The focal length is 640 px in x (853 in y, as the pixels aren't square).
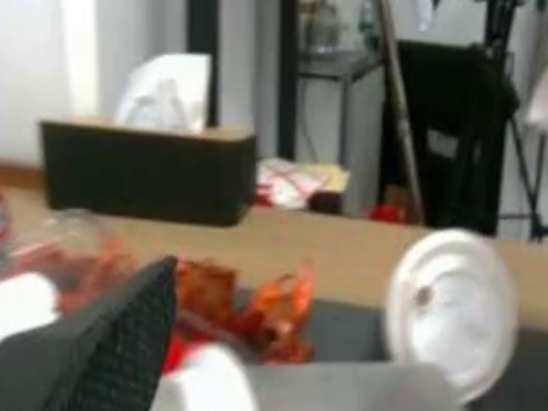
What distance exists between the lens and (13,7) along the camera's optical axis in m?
0.83

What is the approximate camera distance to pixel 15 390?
86 millimetres

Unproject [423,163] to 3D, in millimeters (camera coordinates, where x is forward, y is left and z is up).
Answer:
(2679, -645, 133)

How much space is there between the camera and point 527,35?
235.7 centimetres

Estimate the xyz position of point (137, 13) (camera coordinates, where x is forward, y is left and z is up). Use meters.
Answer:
(0.959, 0.188, 0.203)

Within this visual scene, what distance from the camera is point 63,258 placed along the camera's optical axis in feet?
1.71

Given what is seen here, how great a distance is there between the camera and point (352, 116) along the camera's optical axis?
79.43 inches

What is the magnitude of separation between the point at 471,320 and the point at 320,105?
1.46 metres

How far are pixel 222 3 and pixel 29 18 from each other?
0.34m

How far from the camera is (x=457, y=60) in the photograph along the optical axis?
2527mm

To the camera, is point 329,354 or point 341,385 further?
point 329,354

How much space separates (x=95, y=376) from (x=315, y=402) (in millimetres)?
188

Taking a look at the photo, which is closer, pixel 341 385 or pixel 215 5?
pixel 341 385

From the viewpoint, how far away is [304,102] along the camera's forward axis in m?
1.82

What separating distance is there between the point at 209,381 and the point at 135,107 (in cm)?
58.5

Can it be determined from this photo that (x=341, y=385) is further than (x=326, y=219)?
No

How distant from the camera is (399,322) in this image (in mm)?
412

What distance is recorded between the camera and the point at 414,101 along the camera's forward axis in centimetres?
266.0

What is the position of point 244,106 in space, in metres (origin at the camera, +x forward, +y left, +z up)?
(1.240, 0.051, 0.139)

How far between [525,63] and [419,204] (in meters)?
0.60

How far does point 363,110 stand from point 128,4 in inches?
53.53

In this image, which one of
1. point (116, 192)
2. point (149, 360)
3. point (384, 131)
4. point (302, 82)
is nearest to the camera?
point (149, 360)

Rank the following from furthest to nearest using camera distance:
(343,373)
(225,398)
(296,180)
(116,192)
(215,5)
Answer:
(296,180) > (215,5) > (116,192) > (343,373) > (225,398)
